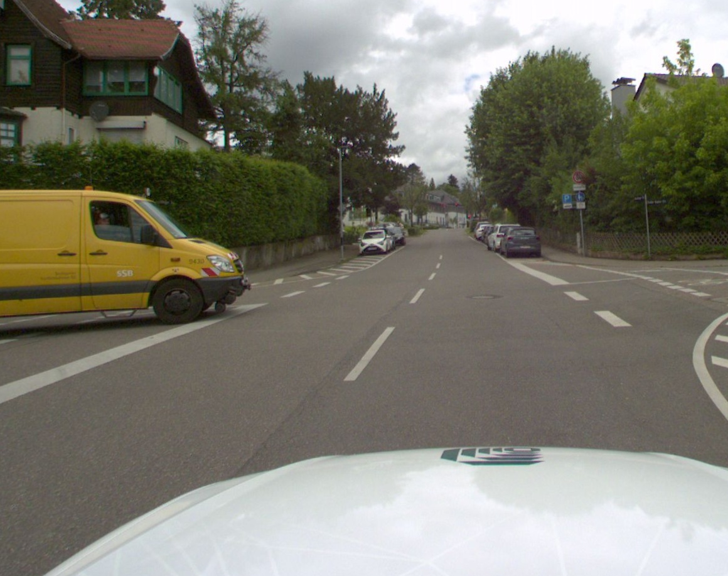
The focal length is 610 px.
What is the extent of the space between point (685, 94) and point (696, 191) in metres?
3.97

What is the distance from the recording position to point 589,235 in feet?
89.3

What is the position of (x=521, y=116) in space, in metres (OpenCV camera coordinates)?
(11.46, -12.11, 41.59)

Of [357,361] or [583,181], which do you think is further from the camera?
[583,181]

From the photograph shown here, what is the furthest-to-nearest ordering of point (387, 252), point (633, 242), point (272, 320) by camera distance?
point (387, 252) > point (633, 242) > point (272, 320)

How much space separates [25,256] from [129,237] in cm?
173

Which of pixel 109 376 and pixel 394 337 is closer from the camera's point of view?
pixel 109 376

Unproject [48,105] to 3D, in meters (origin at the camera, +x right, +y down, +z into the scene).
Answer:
(-12.87, -7.71, 28.05)

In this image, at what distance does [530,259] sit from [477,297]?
1607 centimetres

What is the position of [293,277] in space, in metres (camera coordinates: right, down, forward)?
(-2.42, -0.45, 24.00)

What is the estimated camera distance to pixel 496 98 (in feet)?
145

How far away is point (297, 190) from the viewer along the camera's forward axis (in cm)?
3094

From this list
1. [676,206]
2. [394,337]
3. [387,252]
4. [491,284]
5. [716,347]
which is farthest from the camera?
[387,252]

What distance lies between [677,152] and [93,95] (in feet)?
83.8

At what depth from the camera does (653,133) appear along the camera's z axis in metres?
21.8

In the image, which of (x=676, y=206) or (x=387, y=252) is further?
(x=387, y=252)

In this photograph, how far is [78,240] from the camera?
10.9 m

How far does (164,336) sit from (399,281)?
9.27 metres

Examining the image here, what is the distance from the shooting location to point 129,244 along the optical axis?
11.1 m

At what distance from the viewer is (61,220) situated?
10.9m

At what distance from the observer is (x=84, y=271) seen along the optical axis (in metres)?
11.0

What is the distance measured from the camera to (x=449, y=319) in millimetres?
9631

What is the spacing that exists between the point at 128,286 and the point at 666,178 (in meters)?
19.7
